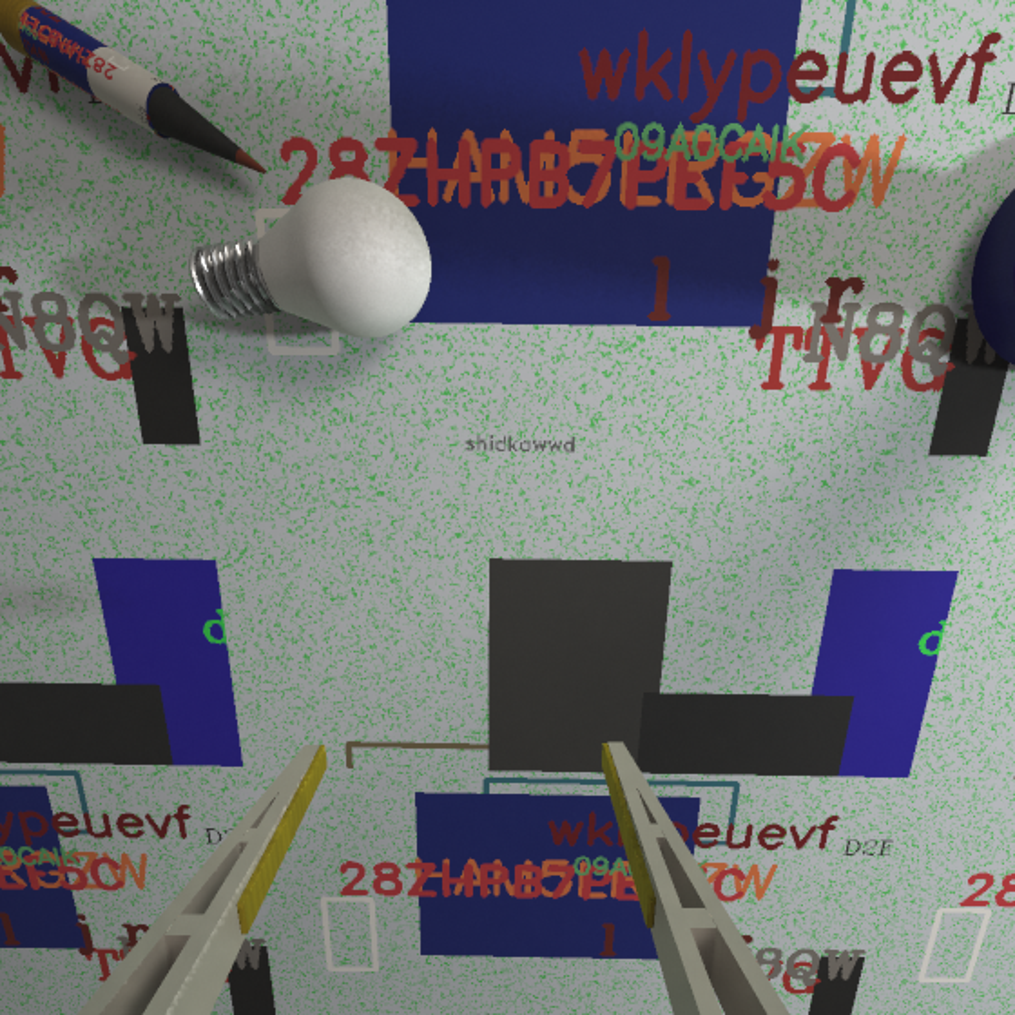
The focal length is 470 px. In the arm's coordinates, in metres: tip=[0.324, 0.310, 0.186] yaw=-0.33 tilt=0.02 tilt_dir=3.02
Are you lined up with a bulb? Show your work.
Bulb: at (325, 263)
Where the gripper would land: (485, 592)
Gap right in the picture ≈ -0.049 m
Gap up in the picture ≈ 0.137 m
Picture right, in the arm's axes = (cos(yaw), sin(yaw)) = (cos(-0.33), sin(-0.33)) = (0.946, -0.324)
Picture up, in the arm's axes = (-sin(yaw), cos(yaw)) = (0.324, 0.946)
Move = gap right × picture right + gap up × picture up = -0.049 × (0.946, -0.324) + 0.137 × (0.324, 0.946) = (-0.002, 0.145) m
Target = tip + move = (0.324, 0.310) + (-0.002, 0.145) = (0.322, 0.455) m
Length of the move = √((-0.002)² + 0.145²) = 0.145 m
Lined up (within 0.02 m)? 0.145 ≥ 0.02, so no
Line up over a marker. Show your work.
Marker: at (111, 78)
Where the gripper would land: (485, 592)
Gap right in the picture ≈ -0.133 m
Gap up in the picture ≈ 0.207 m
Picture right, in the arm's axes = (cos(yaw), sin(yaw)) = (cos(-0.33), sin(-0.33)) = (0.946, -0.324)
Picture up, in the arm's axes = (-sin(yaw), cos(yaw)) = (0.324, 0.946)
Move = gap right × picture right + gap up × picture up = -0.133 × (0.946, -0.324) + 0.207 × (0.324, 0.946) = (-0.059, 0.239) m
Target = tip + move = (0.324, 0.310) + (-0.059, 0.239) = (0.265, 0.549) m
Length of the move = √((-0.059)² + 0.239²) = 0.246 m
Already lined up (within 0.02 m)? 0.246 ≥ 0.02, so no
